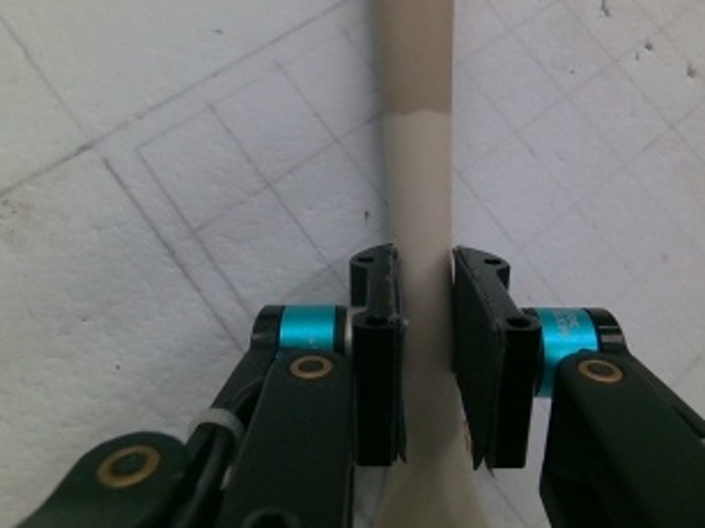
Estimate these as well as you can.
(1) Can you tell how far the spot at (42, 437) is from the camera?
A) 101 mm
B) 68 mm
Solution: A
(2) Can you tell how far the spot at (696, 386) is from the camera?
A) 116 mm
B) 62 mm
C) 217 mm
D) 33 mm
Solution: A
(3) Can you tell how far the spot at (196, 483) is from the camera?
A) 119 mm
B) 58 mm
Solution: B
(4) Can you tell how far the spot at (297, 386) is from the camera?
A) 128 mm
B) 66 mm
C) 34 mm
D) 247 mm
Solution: B
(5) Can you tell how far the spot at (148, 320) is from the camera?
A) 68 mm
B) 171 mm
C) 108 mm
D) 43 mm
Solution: C
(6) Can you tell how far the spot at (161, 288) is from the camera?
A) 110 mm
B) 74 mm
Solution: A
